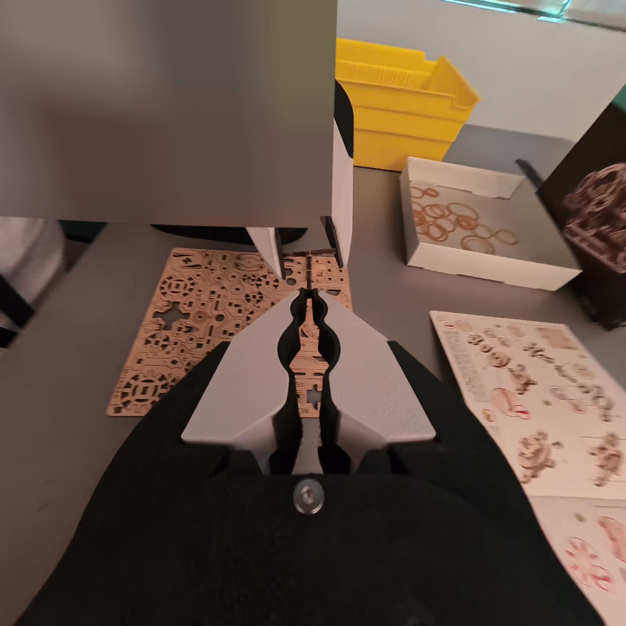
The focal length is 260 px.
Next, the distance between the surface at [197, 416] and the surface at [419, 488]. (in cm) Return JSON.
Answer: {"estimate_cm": 5.5}
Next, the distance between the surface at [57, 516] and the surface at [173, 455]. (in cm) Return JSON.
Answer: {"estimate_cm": 16.4}
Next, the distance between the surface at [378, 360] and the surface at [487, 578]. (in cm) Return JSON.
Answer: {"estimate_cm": 5.3}
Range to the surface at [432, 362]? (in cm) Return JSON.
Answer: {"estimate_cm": 22.8}
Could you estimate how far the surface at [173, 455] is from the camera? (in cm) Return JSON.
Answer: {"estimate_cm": 6.1}
